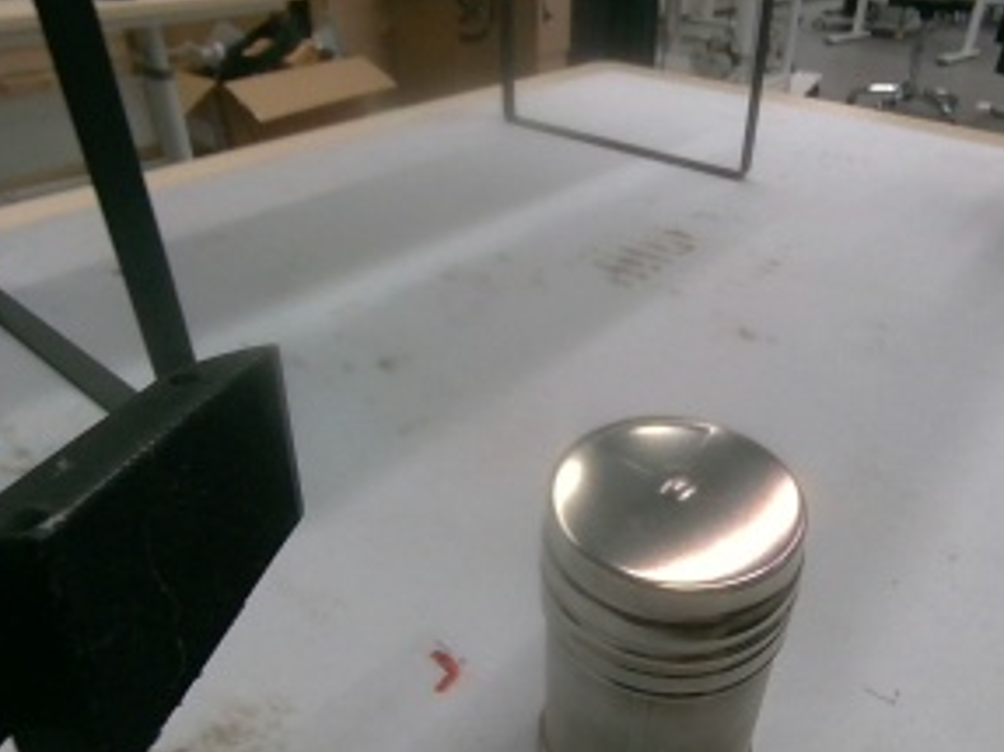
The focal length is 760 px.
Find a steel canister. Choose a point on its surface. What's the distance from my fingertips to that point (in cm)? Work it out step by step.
Where the fingertips would meet: at (650, 398), depth ≈ 11.4 cm
Steel canister: at (673, 526), depth ≈ 11.2 cm
Forward = object depth - fingertip depth = 11.2 - 11.4 = -0.2 cm
Right of the fingertips ≈ 0.3 cm
Down from the fingertips ≈ 1.9 cm
Distance = sqrt(forward^2 + right^2 + down^2) = sqrt((-0.2)^2 + 0.3^2 + 1.9^2) = 1.9 cm
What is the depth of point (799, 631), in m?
0.19
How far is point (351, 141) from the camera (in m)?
0.52
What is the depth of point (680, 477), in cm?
12.0
